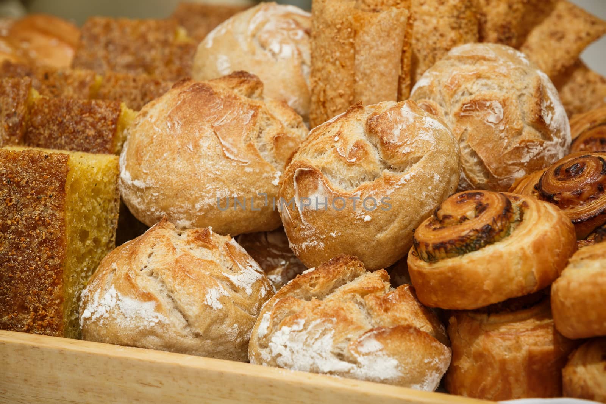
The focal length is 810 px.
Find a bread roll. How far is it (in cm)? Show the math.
Location: (352, 328)
Opposite edges: (261, 312), (448, 345)
Size in pixels = sqrt((448 - 261)^2 + (345 - 312)^2) = 190 px
Physical size: about 9.2 cm
Depth = focal length * physical size / size in pixels = 810 * 9.2 / 190 = 39.2 cm
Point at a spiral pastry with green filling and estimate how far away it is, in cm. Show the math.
Location: (488, 249)
Opposite edges: (409, 268), (574, 228)
Size in pixels = sqrt((574 - 409)^2 + (268 - 228)^2) = 170 px
Physical size: about 7.8 cm
Depth = focal length * physical size / size in pixels = 810 * 7.8 / 170 = 37.2 cm
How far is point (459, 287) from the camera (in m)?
0.37
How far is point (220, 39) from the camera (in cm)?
56.2
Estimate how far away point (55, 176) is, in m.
0.46
